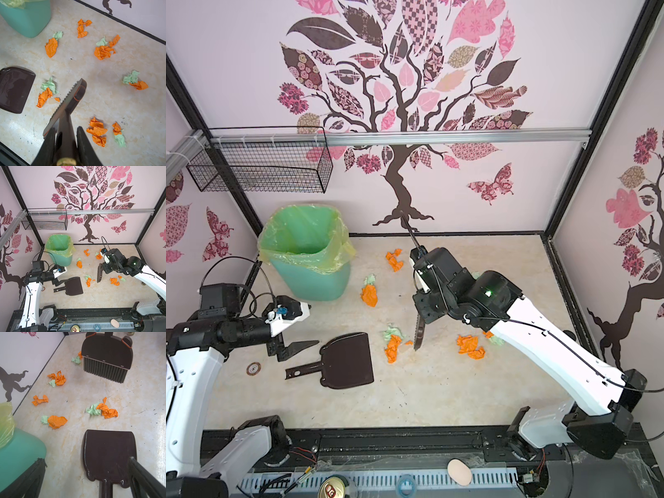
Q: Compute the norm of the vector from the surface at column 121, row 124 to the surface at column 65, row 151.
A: About 39.0 centimetres apart.
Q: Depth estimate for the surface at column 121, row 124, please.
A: Its depth is about 40.5 centimetres.
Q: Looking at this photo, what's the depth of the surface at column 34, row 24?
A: Depth: 35.3 centimetres.
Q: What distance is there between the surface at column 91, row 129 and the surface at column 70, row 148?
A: Close to 31.4 centimetres.
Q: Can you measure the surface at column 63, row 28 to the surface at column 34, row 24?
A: Straight line: 14.2 centimetres.
